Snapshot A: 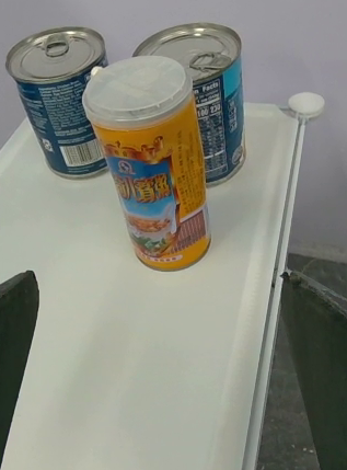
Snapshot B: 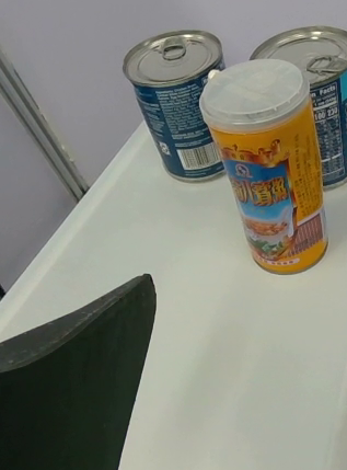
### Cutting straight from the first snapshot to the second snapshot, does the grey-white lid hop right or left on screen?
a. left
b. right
b. right

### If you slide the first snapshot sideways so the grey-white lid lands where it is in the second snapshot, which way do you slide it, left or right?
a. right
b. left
a. right

